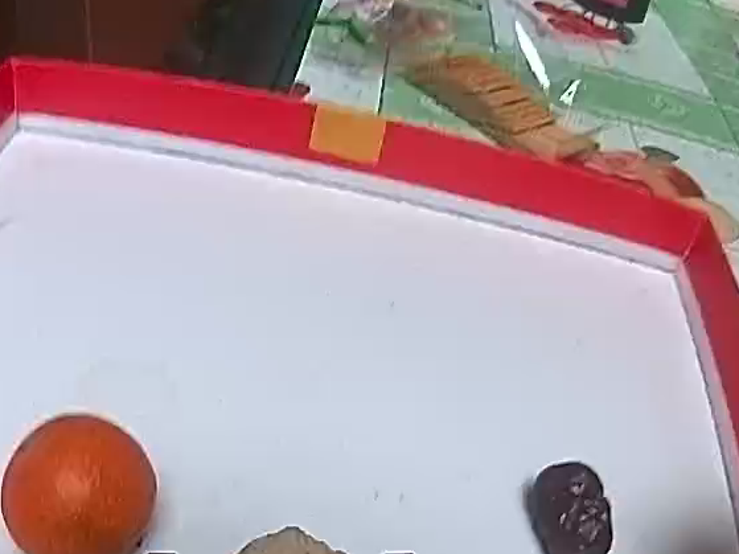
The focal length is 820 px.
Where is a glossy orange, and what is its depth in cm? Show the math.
Location: (78, 493)
Opposite edges: (7, 462), (147, 531)
Span in the image = √((147 - 7)² + (531 - 462)²) = 156 px
Actual span ≈ 3.1 cm
Distance = focal length × actual span / span in the image = 820 × 3.1 / 156 = 16.3 cm
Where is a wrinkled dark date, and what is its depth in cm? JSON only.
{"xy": [574, 517], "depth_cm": 18.0}
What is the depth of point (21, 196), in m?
0.255
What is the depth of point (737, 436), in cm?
21.6
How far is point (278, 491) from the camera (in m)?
0.192
